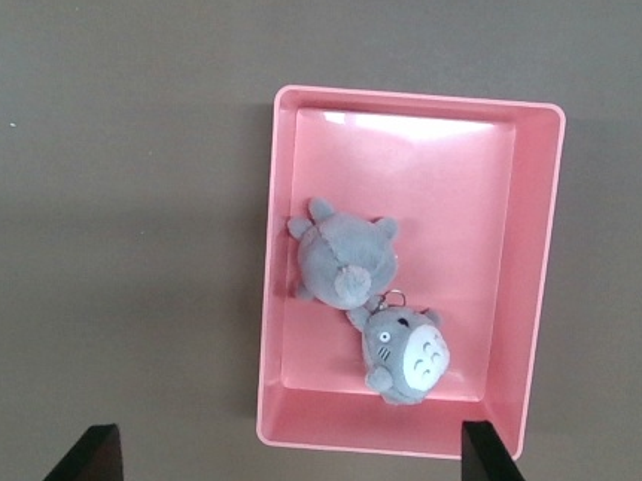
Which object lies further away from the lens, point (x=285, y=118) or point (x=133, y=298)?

Point (x=133, y=298) is the farther one.

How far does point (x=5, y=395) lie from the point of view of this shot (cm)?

64.1 cm.

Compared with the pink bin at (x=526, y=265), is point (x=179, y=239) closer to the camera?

no

